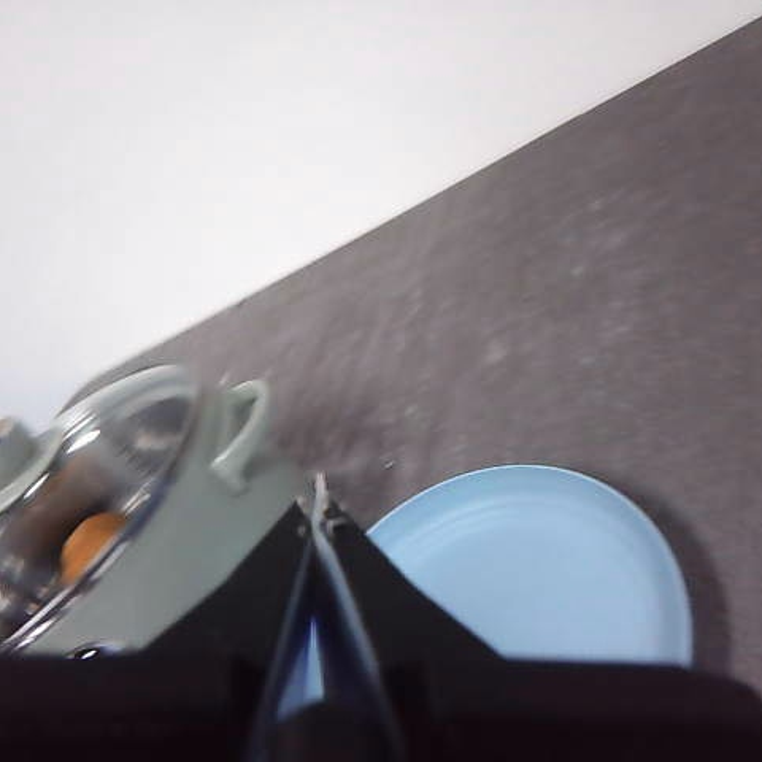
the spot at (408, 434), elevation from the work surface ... 0 centimeters
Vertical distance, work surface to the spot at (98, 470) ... 10 centimeters
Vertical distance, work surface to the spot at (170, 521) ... 12 centimeters
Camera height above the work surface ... 28 centimeters
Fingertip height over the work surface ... 21 centimeters
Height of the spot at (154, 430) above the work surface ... 10 centimeters
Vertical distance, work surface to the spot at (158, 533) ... 13 centimeters
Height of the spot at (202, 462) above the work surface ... 13 centimeters
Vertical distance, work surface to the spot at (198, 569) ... 10 centimeters
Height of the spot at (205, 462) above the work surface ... 12 centimeters
